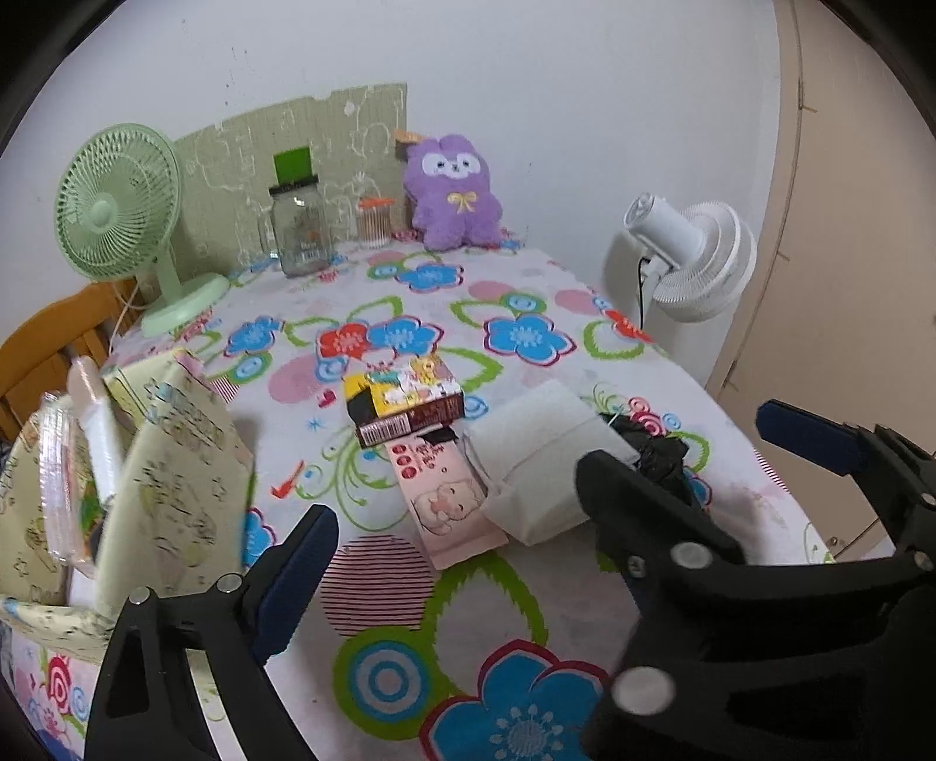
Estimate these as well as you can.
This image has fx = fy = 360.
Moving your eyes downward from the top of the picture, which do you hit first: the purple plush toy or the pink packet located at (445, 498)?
the purple plush toy
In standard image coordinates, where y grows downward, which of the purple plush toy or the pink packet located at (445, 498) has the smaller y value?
the purple plush toy
